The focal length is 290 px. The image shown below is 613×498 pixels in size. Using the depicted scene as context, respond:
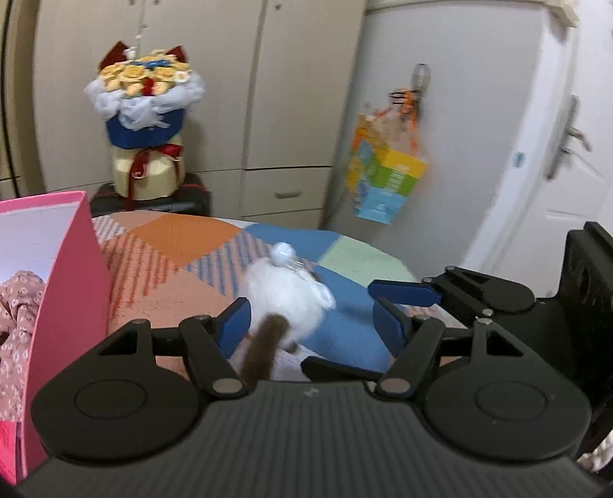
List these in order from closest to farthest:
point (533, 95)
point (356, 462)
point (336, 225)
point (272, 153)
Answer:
point (356, 462) → point (533, 95) → point (272, 153) → point (336, 225)

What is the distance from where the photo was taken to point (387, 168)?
0.616 metres

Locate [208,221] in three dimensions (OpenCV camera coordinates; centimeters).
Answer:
(-14.6, -2.2, 39.9)

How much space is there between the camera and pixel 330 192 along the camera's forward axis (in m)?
1.165

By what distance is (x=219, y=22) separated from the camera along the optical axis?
1.982 ft

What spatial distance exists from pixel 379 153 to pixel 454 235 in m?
0.255

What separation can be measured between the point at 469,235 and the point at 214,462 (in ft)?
2.070

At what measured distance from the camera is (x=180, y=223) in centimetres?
37.9

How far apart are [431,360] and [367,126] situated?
73.1 cm

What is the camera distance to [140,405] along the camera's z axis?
4.5 cm

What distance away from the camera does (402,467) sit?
0.111 feet

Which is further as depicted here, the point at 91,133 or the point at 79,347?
the point at 91,133

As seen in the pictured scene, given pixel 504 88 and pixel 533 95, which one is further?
pixel 504 88

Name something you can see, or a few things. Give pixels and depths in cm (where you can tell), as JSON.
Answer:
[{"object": "floral cloth", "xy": [19, 306]}, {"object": "patchwork bedspread", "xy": [184, 245], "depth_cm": 33.7}, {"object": "pink box", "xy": [72, 268], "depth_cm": 14.9}]

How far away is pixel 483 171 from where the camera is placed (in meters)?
0.501

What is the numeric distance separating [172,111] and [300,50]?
475mm

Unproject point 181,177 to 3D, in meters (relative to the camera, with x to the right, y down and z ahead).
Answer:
(-0.328, -0.152, 0.670)

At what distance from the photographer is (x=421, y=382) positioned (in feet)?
0.197
